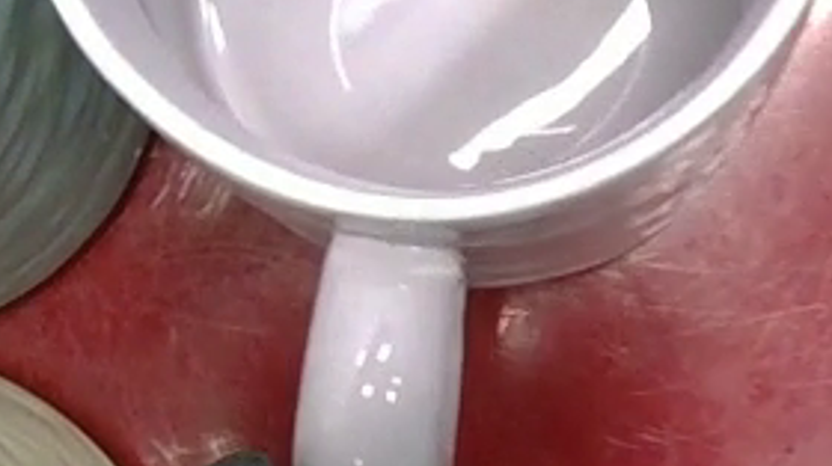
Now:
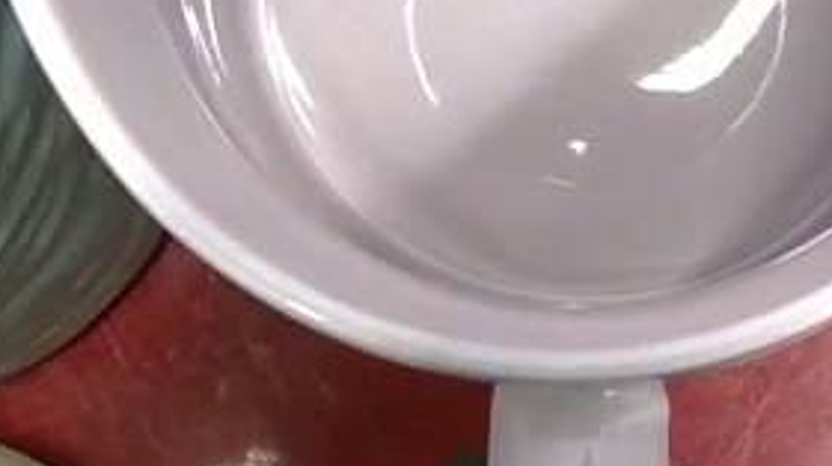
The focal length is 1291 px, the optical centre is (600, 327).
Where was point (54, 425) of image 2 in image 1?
[30, 357]
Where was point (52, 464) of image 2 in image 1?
[27, 392]
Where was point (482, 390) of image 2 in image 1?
hidden
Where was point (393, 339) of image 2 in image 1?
[278, 169]
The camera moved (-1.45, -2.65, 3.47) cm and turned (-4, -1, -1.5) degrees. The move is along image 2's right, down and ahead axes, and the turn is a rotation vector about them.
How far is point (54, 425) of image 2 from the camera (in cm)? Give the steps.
Match in image 1: (30, 357)
Lens distortion: small
With the camera's turn undone = (30, 357) rotated by (4, 1, 1.5) degrees = (57, 252)
Shift in y = 252 − 425 = -173 px
Pixels from centre = 252 − 327 = -75 px
Depth = (focal length × move down − pixels from centre × move ahead) / shift = (1291 × (-2.65) − (-75) × 3.47) / (-173) = (-3421.15 − (-260.25)) / (-173) = -3160.9 / (-173) = 18.3 cm
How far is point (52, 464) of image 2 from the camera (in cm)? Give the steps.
Match in image 1: (27, 392)
Lens distortion: small
With the camera's turn undone = (27, 392) rotated by (4, 1, 1.5) degrees = (54, 287)
Shift in y = 287 − 464 = -177 px
Pixels from centre = 287 − 327 = -40 px
Depth = (focal length × move down − pixels from centre × move ahead) / shift = (1291 × (-2.65) − (-40) × 3.47) / (-177) = (-3421.15 − (-138.8)) / (-177) = -3282.35 / (-177) = 18.5 cm
